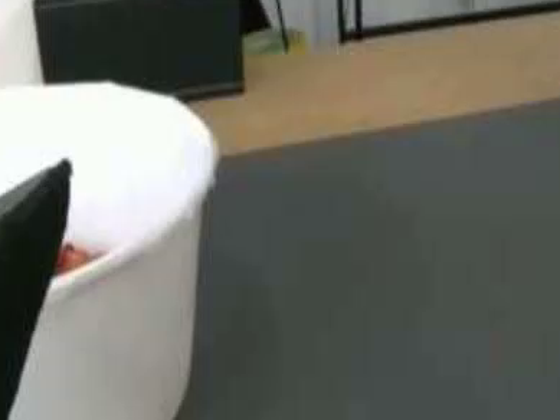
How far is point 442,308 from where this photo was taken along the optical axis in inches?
15.14

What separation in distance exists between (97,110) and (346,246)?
167 millimetres

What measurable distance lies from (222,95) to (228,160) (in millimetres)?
158

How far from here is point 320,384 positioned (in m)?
0.340

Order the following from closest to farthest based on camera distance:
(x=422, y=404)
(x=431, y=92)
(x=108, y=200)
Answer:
(x=422, y=404)
(x=108, y=200)
(x=431, y=92)

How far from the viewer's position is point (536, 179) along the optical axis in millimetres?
509

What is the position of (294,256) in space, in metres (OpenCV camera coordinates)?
(0.009, 0.023, 0.442)

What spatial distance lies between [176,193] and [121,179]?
2.15 inches

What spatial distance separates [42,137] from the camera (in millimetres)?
416

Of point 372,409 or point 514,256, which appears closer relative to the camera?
point 372,409

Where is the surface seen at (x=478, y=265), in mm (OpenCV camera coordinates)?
(120, 25, 420)

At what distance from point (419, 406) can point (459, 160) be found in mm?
251

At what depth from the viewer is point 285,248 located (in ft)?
1.488

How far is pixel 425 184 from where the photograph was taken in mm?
514

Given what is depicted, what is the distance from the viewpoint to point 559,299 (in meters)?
0.384

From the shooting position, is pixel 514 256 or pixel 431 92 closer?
pixel 514 256

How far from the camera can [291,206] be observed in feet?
1.641

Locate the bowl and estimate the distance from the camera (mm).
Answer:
(117, 348), 264 mm
